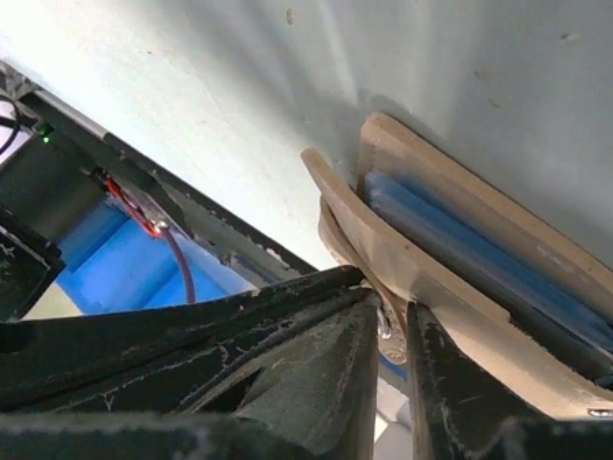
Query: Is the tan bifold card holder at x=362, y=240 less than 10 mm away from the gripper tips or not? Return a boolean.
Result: False
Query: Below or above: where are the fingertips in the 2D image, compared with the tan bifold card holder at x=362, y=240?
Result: Below
